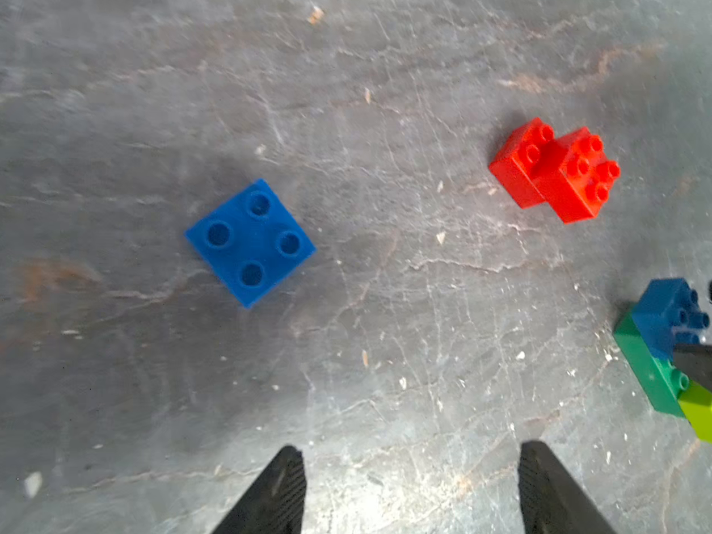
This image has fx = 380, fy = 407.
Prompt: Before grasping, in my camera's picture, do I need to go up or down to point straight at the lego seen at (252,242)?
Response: Up.

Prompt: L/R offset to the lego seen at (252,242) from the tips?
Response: 5.4 cm to the left.

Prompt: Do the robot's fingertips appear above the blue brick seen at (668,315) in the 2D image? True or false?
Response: False.

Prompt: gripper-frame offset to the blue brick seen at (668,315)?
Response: 14.7 cm to the right; 3.8 cm down; 11.4 cm forward.

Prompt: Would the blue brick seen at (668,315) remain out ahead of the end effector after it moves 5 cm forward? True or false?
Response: True.

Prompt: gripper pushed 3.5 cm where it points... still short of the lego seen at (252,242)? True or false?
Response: True.

